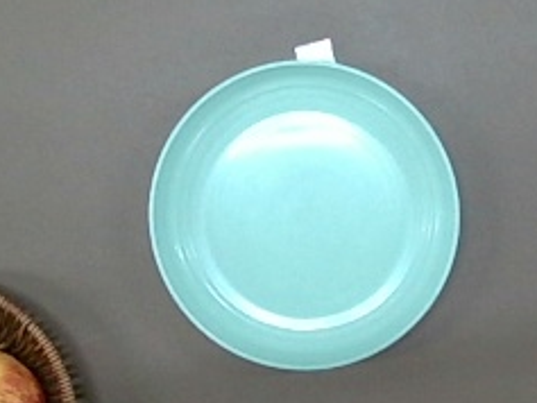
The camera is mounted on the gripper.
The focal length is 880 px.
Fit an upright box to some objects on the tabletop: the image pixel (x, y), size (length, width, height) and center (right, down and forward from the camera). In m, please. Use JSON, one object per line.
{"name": "turquoise plate", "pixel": [304, 213], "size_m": [0.193, 0.192, 0.021], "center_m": [0.023, 0.008, 0.573]}

